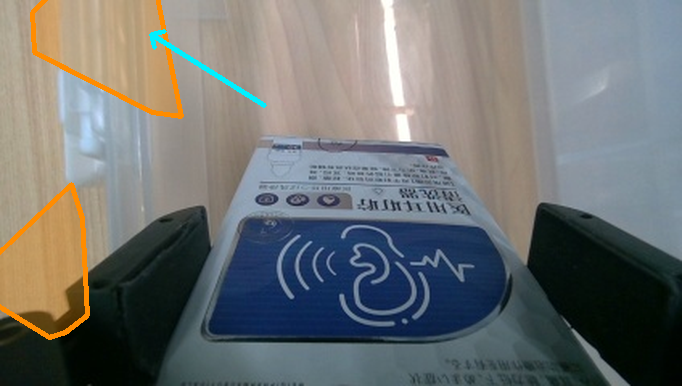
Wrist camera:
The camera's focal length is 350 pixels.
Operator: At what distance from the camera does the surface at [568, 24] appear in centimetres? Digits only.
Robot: 23.4
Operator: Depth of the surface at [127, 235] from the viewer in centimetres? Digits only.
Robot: 18.1
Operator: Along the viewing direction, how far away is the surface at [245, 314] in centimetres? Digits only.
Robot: 7.0
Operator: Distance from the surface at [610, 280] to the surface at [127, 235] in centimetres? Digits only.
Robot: 19.8
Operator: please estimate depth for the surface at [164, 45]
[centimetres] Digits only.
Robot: 18.8
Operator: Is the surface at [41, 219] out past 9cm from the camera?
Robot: yes
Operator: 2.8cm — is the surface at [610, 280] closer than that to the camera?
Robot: no
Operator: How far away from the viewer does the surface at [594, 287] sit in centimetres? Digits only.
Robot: 7.0
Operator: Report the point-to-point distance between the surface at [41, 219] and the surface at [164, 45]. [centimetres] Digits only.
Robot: 10.9
